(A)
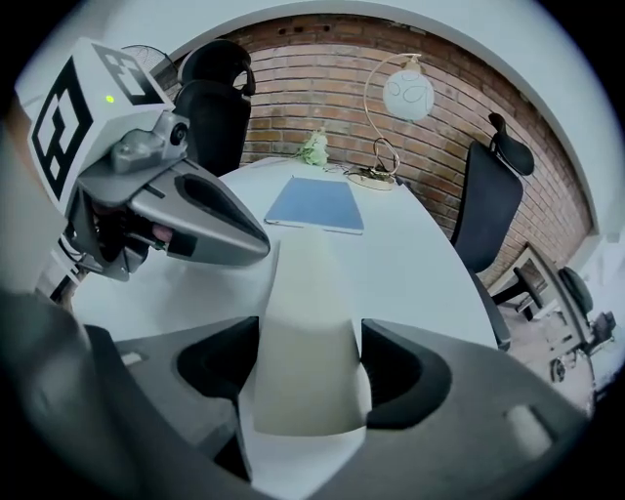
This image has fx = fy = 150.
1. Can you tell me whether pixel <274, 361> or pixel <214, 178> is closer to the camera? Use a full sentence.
Measured from the camera, the closer of pixel <274, 361> and pixel <214, 178> is pixel <274, 361>.
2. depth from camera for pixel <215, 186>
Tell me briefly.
Looking through the camera, pixel <215, 186> is about 11 cm away.
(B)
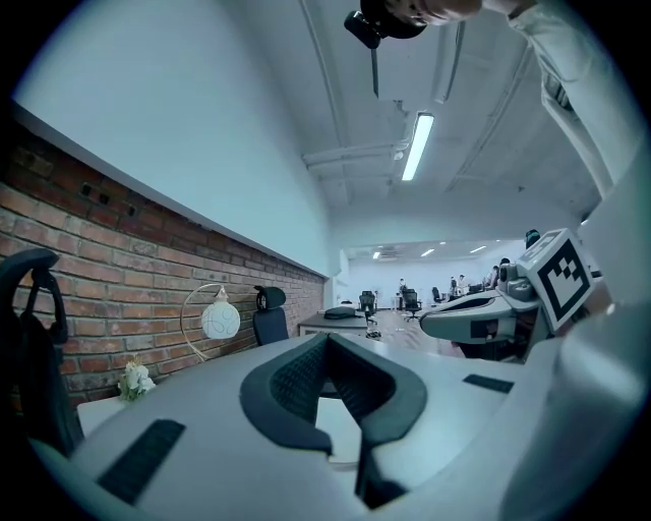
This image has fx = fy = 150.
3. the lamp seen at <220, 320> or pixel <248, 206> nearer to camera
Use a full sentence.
Of the lamp seen at <220, 320> and pixel <248, 206>, the camera is closer to the lamp seen at <220, 320>.
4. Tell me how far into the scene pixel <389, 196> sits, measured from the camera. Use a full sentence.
From the viewpoint of this photo, pixel <389, 196> is 318 cm away.
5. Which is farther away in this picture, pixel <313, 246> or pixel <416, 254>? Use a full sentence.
Between pixel <313, 246> and pixel <416, 254>, the object deeper in the scene is pixel <416, 254>.
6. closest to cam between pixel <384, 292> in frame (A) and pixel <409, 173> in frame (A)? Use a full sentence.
Depth-wise, of pixel <384, 292> in frame (A) and pixel <409, 173> in frame (A), the nearer is pixel <384, 292> in frame (A).
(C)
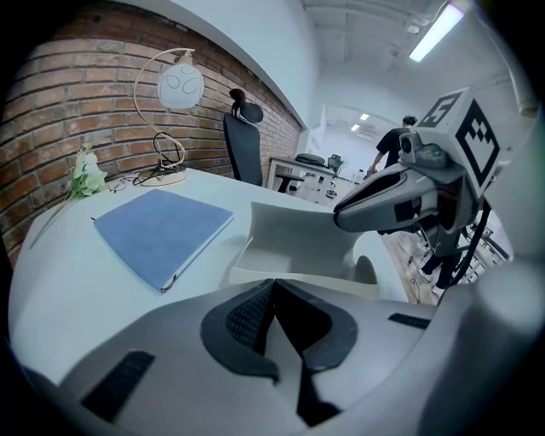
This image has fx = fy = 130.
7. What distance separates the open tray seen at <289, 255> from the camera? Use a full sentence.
The photo places the open tray seen at <289, 255> at a depth of 16 cm.
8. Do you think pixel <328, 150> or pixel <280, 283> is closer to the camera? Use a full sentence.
Of pixel <280, 283> and pixel <328, 150>, the one nearer the lens is pixel <280, 283>.
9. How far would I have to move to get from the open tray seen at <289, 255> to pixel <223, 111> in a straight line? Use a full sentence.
As the crow flies, the open tray seen at <289, 255> to pixel <223, 111> is 93 cm.
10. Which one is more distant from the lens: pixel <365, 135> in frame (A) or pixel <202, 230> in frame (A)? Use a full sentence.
Seen from the camera, of pixel <365, 135> in frame (A) and pixel <202, 230> in frame (A) the further one is pixel <365, 135> in frame (A).
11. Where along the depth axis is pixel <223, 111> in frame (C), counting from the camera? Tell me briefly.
Pixel <223, 111> in frame (C) sits 64 cm from the camera.
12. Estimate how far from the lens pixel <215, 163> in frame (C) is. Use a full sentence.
Along the camera's viewing axis, pixel <215, 163> in frame (C) is 77 cm out.
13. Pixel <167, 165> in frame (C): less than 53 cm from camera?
yes
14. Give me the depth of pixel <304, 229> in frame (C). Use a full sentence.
Seen from the camera, pixel <304, 229> in frame (C) lies at a depth of 15 cm.
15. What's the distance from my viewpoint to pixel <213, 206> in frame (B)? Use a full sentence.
Pixel <213, 206> in frame (B) lies at roughly 56 cm from the camera.
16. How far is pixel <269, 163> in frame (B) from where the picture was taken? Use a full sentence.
Along the camera's viewing axis, pixel <269, 163> in frame (B) is 101 cm out.
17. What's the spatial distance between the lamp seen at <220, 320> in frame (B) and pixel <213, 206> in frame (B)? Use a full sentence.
Going straight from the lamp seen at <220, 320> in frame (B) to pixel <213, 206> in frame (B) covers 49 cm.
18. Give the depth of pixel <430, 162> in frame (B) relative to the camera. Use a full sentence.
Looking through the camera, pixel <430, 162> in frame (B) is about 217 cm away.
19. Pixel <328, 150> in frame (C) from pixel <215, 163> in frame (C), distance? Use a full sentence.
Pixel <215, 163> in frame (C) lies at a distance from pixel <328, 150> in frame (C) of about 475 cm.
